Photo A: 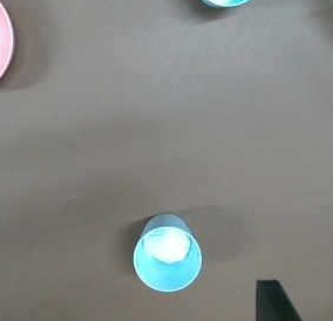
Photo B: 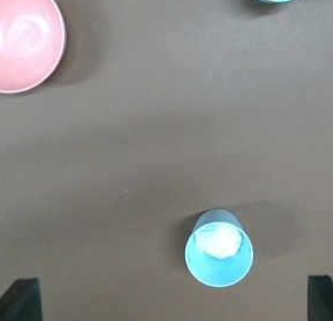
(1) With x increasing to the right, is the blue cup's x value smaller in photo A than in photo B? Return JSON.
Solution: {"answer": "yes"}
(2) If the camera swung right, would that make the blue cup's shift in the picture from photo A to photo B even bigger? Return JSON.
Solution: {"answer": "no"}
